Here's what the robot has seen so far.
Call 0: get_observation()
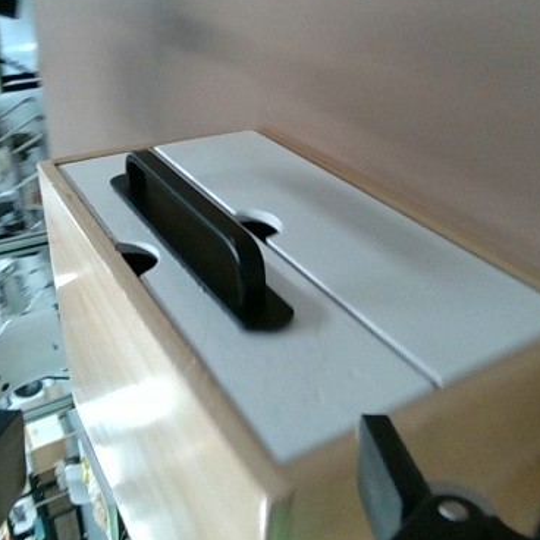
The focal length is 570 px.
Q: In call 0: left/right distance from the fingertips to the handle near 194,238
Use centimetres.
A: 1.0 centimeters to the left
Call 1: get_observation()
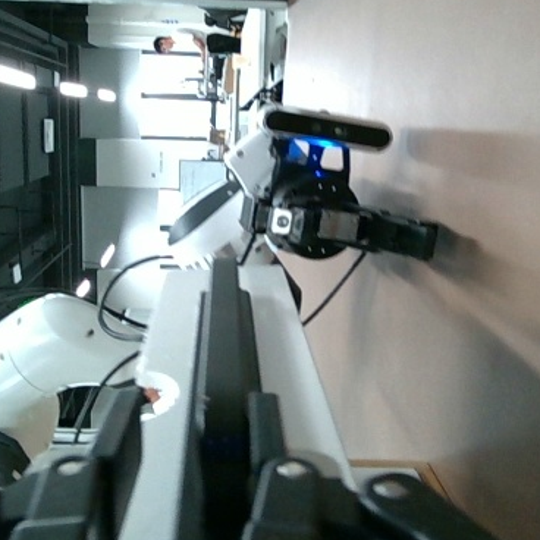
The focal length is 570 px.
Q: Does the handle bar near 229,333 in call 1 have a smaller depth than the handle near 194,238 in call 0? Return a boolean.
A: true
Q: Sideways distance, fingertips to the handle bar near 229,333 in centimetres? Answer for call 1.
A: 1.0 centimeters to the right
